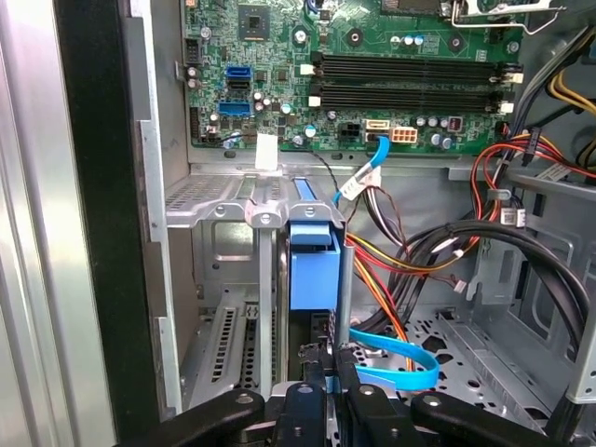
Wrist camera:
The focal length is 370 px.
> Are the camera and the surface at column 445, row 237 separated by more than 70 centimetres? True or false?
false
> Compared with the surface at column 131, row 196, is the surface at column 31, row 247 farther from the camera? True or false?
true
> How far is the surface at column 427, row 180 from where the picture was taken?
30.5 centimetres
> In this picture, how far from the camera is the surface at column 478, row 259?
26.9 centimetres
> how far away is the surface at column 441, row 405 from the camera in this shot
10.6 centimetres
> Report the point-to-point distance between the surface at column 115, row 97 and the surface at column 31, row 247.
25.3 centimetres
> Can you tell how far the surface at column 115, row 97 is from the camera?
11.9 centimetres
